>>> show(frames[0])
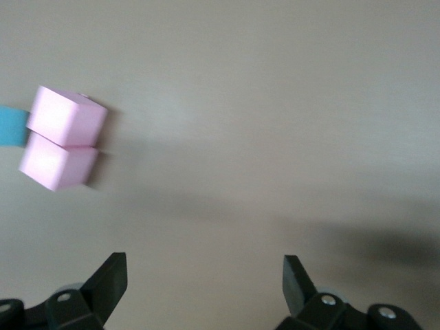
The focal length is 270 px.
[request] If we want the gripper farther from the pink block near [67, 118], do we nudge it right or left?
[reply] right
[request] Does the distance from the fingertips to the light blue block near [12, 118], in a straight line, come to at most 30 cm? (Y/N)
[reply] N
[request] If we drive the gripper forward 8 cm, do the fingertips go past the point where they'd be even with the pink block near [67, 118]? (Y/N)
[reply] N
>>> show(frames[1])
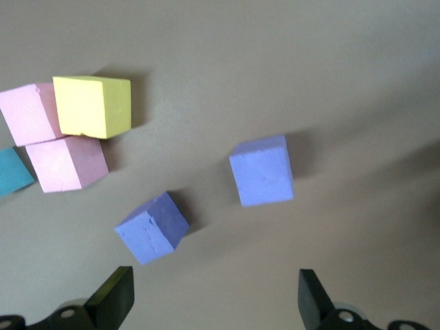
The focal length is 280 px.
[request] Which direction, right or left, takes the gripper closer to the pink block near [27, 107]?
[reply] left
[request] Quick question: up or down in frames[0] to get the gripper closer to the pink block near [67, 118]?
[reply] up
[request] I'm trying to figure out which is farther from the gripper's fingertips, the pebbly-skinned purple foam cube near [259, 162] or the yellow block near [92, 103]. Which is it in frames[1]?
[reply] the yellow block
